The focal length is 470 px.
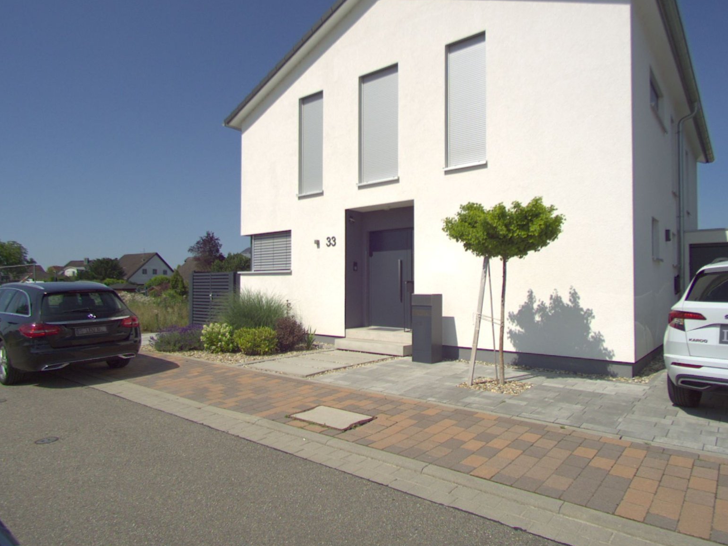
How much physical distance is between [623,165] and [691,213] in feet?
29.7

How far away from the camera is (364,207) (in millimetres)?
10036

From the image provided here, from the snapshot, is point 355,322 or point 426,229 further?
point 355,322

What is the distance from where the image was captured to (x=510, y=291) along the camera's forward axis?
7872mm

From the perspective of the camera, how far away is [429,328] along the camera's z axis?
800cm

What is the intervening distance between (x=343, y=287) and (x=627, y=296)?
5290 mm

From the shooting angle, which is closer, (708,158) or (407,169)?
(407,169)

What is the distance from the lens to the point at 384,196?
31.1 ft

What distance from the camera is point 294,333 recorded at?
9.64 meters

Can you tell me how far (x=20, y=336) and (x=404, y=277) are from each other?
22.0 feet

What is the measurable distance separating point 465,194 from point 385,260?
2.55m

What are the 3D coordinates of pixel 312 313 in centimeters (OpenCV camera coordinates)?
(-116, 88, 1062)

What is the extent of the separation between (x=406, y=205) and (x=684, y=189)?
6.77 meters

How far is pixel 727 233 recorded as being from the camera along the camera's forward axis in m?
10.8

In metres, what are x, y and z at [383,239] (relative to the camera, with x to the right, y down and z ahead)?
(0.41, -0.71, 10.32)

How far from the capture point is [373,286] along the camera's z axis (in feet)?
34.2

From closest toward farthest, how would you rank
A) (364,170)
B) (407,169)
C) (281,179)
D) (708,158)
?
(407,169) < (364,170) < (281,179) < (708,158)

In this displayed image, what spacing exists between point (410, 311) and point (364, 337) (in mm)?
1087

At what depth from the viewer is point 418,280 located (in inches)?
387

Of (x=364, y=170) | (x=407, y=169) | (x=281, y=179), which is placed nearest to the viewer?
(x=407, y=169)

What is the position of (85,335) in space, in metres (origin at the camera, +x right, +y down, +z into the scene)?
(-4.04, 0.87, 6.72)

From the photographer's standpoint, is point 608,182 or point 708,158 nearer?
point 608,182

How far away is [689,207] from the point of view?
13.2 m
